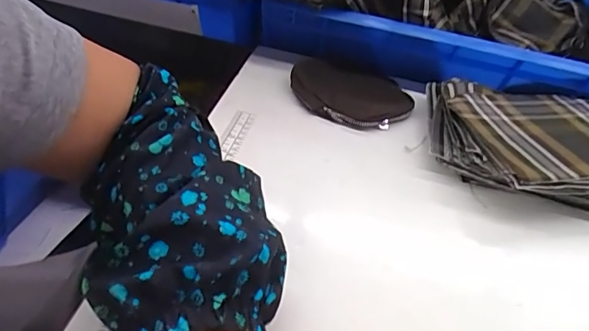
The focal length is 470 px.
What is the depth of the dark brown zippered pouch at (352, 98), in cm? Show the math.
Edge pixels: (290, 79), (411, 113)
Real size ≈ 15.5 cm
Size in the image = √((411 - 290)² + (113 - 79)²) = 126 px
Distance from the camera = focal length · real size / size in the image = 470 · 15.5 / 126 = 57.8 cm
